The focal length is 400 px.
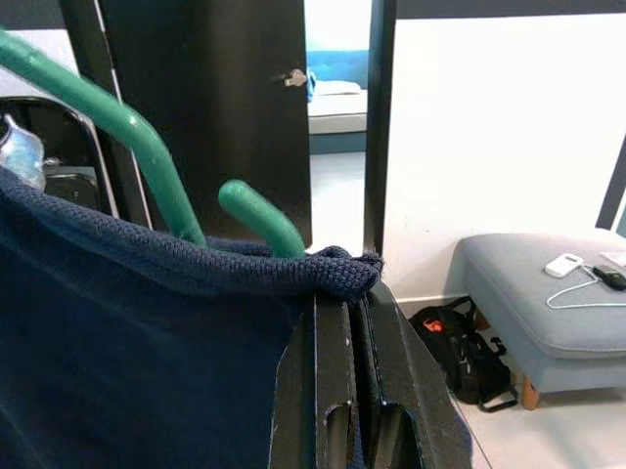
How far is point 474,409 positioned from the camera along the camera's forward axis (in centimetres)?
106.9

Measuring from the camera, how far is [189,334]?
113 mm

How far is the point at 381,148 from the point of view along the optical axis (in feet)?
3.766

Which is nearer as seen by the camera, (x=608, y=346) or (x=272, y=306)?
(x=272, y=306)

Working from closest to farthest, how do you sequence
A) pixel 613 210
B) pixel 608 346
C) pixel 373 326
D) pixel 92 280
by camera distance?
1. pixel 373 326
2. pixel 92 280
3. pixel 608 346
4. pixel 613 210

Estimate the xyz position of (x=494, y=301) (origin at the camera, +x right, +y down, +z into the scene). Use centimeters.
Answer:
(51.9, 21.7, 111.3)

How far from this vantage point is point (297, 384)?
6.8 centimetres

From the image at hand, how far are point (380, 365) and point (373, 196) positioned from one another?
3.899ft

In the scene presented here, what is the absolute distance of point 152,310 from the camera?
0.117m

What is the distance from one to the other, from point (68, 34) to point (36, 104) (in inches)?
7.68

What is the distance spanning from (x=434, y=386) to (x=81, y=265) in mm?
95

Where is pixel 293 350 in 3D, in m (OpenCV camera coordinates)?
(-0.004, 0.024, 0.074)

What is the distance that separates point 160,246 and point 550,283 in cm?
113.0

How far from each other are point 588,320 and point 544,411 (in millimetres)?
332

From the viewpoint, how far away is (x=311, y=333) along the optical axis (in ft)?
0.252

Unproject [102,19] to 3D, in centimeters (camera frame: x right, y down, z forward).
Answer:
(-55.8, -54.7, 103.5)

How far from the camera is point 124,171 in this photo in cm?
116.3

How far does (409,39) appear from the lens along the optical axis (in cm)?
103.9

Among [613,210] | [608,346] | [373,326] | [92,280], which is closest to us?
[373,326]

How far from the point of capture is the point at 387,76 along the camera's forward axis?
42.40 inches

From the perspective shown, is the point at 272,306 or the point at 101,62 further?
the point at 101,62

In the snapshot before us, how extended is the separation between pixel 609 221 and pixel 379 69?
3.118 feet

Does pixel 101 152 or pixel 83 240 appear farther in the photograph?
pixel 101 152
